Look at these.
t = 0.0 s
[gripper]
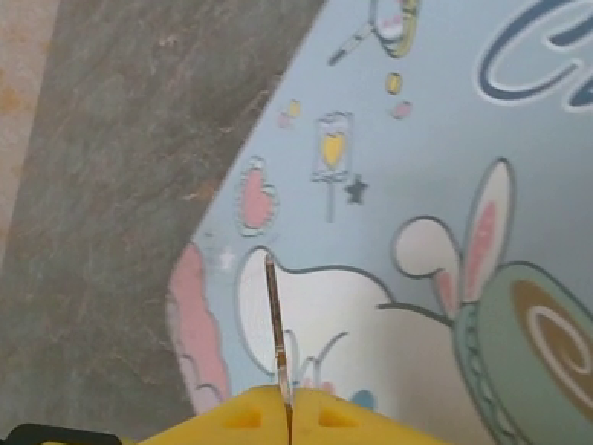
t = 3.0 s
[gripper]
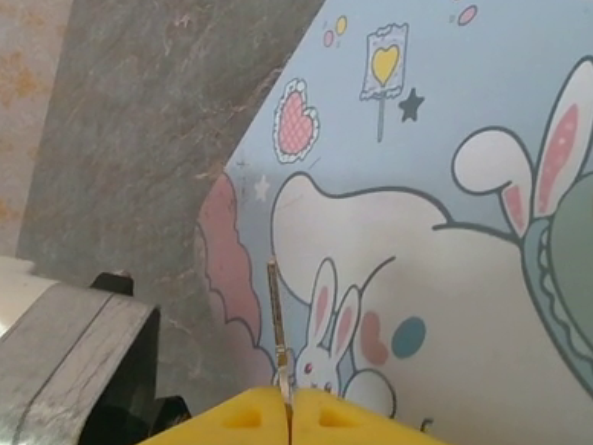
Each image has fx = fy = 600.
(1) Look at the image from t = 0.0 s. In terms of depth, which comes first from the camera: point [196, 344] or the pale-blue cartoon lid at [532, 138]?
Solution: pale-blue cartoon lid at [532, 138]
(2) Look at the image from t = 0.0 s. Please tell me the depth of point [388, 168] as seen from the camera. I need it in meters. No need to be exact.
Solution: 0.11
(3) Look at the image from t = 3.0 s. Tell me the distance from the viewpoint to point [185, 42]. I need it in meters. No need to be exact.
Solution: 0.37
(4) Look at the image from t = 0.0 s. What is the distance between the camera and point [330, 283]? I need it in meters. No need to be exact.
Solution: 0.12
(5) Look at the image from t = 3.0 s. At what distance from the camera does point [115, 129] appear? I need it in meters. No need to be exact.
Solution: 0.44
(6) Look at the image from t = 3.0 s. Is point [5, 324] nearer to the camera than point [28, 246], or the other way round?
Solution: point [5, 324]
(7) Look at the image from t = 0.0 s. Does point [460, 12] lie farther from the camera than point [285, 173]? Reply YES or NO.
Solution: NO
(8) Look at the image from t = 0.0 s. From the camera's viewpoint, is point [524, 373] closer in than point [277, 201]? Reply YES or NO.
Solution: YES
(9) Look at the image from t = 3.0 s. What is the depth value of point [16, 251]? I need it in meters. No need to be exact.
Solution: 0.65
